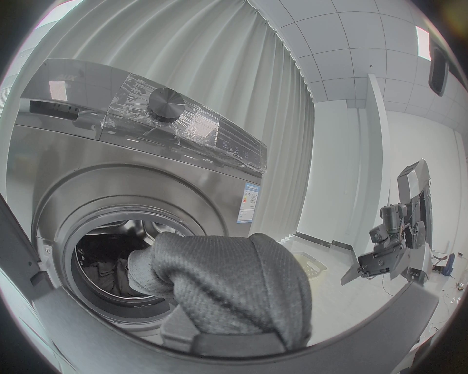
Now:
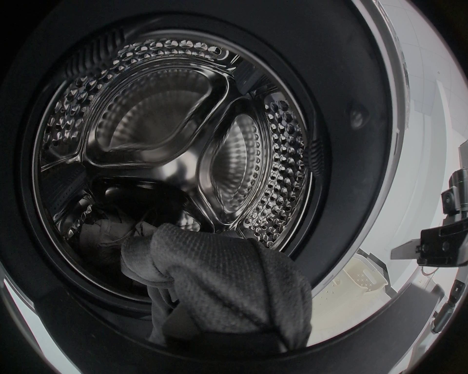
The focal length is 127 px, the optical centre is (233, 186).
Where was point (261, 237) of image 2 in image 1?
hidden
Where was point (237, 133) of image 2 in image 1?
hidden
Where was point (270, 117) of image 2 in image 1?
hidden
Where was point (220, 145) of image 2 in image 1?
hidden
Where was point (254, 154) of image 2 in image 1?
hidden
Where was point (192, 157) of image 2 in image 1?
hidden
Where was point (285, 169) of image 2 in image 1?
hidden
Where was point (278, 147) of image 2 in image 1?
hidden
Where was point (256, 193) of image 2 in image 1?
hidden
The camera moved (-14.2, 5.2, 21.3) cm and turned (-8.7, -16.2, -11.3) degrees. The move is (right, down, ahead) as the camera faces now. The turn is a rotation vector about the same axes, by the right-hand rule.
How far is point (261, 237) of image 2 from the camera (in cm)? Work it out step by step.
Same point in image 1: hidden, so can't triangulate
Depth by eye ≈ 34.7 cm
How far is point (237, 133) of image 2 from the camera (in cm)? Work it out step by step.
Same point in image 1: hidden, so can't triangulate
Depth by eye ≈ 32.5 cm
